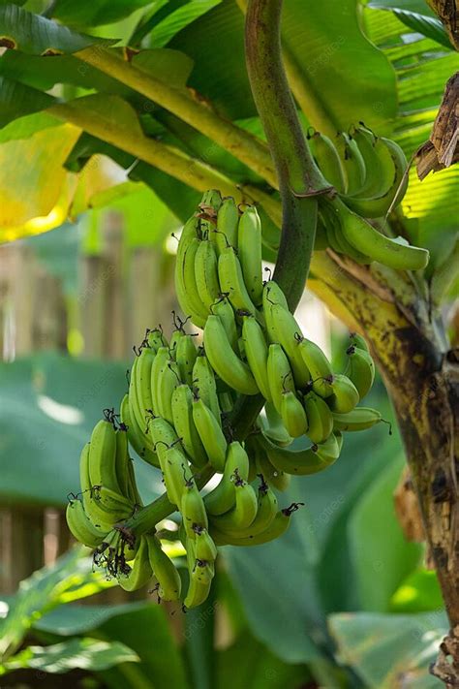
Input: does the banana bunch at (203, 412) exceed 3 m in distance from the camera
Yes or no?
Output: No
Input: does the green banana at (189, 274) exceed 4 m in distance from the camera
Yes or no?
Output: No
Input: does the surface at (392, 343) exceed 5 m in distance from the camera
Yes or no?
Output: No
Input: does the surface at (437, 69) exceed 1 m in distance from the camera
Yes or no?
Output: Yes
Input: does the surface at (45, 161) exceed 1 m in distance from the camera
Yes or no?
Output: Yes
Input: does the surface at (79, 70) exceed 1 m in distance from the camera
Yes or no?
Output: Yes
